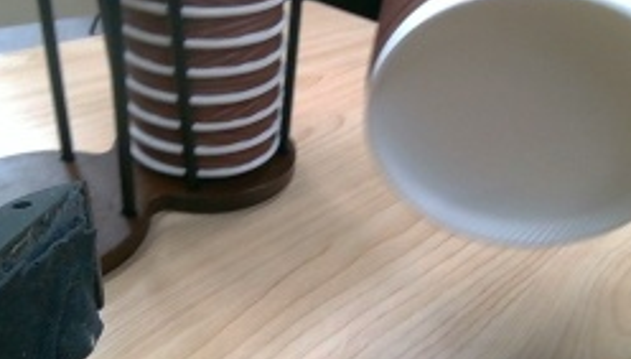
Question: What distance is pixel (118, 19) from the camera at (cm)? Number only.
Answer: 22.3

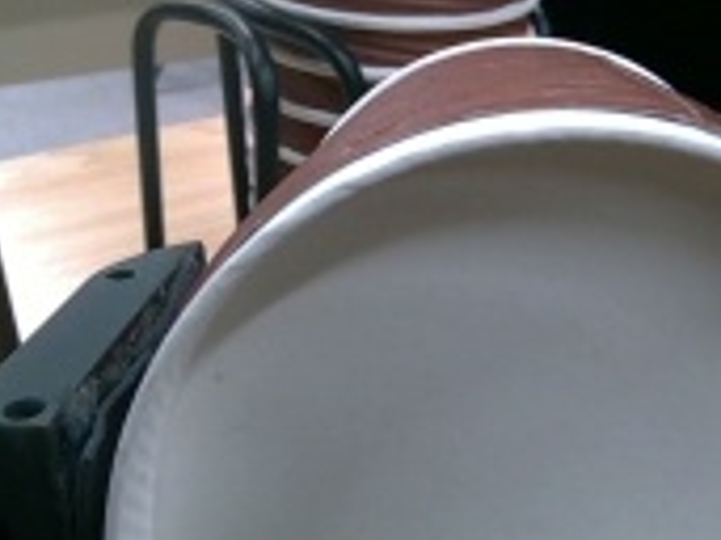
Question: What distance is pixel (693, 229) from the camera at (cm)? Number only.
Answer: 6.5

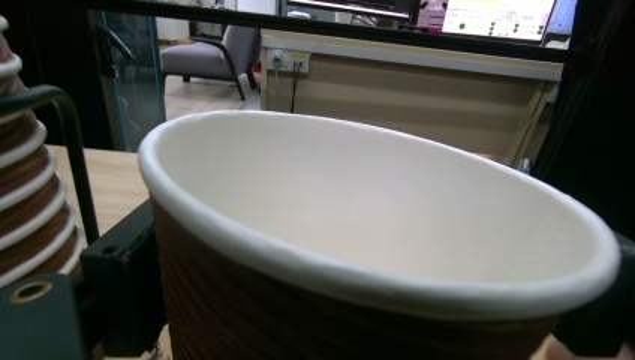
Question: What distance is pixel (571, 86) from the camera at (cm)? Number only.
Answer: 106.5

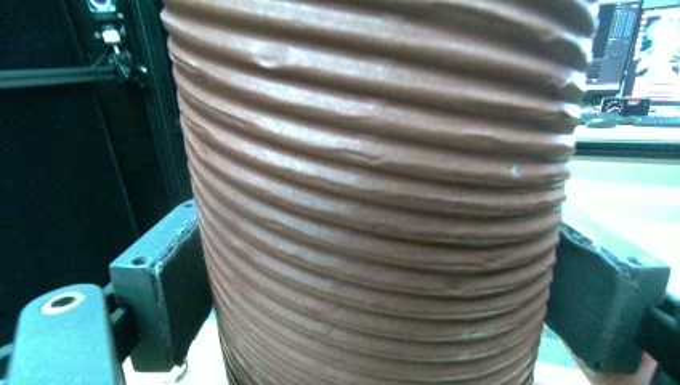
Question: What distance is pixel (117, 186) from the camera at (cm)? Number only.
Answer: 118.8

